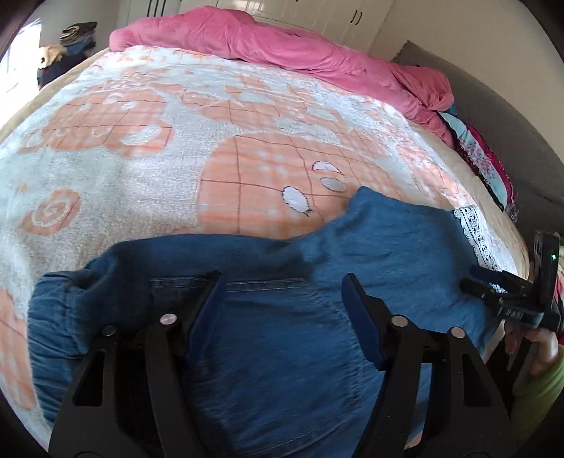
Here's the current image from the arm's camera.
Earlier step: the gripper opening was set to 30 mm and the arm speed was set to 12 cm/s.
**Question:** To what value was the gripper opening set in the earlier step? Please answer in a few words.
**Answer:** 30 mm

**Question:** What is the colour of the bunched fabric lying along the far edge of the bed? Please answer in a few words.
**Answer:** Bright pink

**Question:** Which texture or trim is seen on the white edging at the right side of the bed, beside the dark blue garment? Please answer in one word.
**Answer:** Lace

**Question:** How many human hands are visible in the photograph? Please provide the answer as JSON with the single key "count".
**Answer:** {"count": 1}

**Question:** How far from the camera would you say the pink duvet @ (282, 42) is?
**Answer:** 53.0 cm

